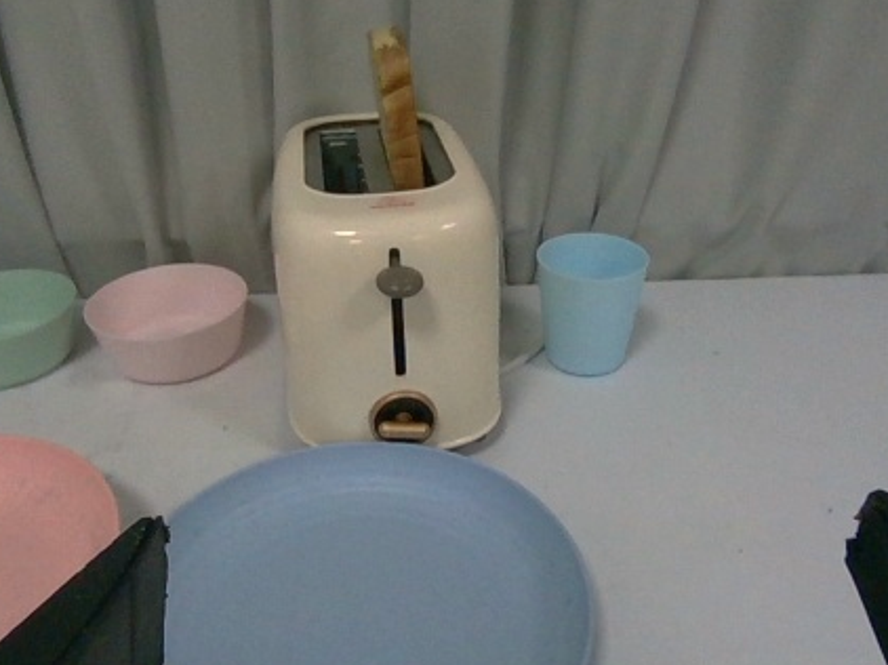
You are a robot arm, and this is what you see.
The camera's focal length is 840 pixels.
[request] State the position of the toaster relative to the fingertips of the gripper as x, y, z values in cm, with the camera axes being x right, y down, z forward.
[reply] [-1.9, -5.5, 33.7]
